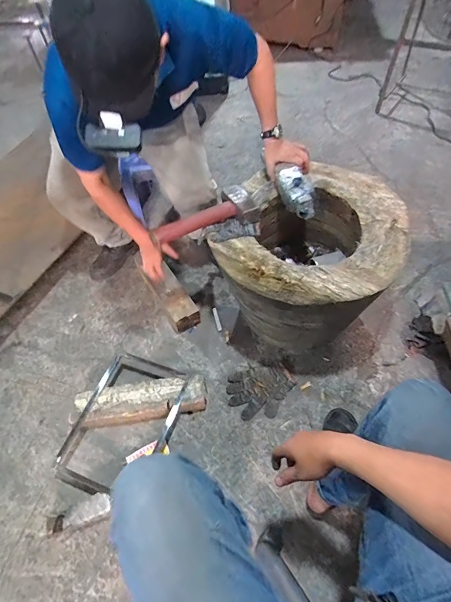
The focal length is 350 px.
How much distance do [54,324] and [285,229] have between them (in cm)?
90.1

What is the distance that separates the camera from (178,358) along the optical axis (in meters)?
1.161

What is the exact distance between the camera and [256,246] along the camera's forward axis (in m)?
0.923

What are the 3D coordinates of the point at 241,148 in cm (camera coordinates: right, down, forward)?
(8.6, -80.2, 183.2)

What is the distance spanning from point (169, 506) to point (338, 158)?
1.836 m

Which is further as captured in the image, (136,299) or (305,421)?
(136,299)

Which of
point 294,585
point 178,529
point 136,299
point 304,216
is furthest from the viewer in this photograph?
point 136,299

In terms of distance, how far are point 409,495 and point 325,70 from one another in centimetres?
255.2

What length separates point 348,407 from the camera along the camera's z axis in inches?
40.97

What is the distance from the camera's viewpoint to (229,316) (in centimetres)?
125.7

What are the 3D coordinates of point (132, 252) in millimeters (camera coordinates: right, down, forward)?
(-361, -189, 1347)

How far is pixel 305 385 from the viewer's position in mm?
1081

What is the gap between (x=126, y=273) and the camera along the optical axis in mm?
1450

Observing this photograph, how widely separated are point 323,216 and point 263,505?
86.6 cm

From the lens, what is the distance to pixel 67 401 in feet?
3.584

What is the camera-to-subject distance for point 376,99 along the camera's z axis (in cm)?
203.1

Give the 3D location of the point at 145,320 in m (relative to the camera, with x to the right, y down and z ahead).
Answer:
(-0.292, 0.070, 1.268)

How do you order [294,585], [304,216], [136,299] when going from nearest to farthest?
[294,585]
[304,216]
[136,299]

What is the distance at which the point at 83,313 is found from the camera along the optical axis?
1.290 metres

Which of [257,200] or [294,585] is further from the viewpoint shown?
[257,200]

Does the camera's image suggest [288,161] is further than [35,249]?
No

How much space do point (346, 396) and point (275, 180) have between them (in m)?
0.688

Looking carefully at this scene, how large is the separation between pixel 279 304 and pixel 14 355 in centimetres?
93.6
